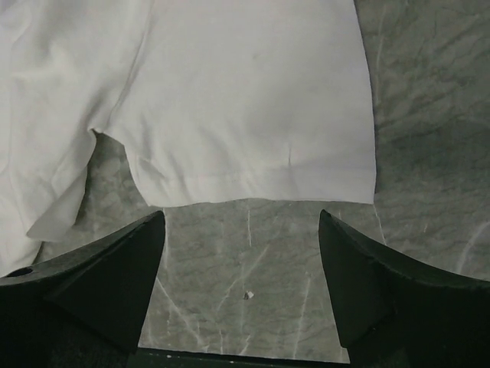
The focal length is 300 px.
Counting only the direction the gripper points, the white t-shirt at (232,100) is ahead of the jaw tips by 85 millimeters.
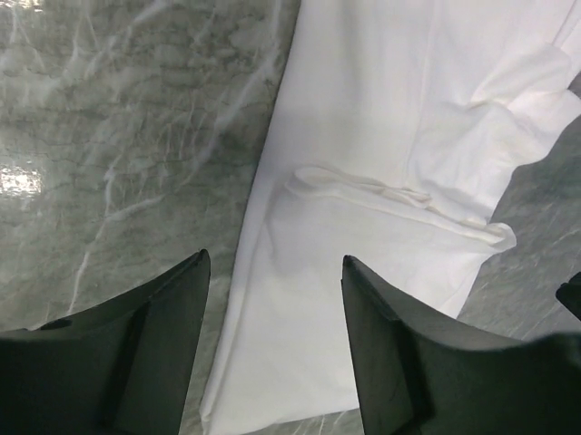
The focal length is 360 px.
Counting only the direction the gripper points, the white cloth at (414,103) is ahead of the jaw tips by 123 millimeters.
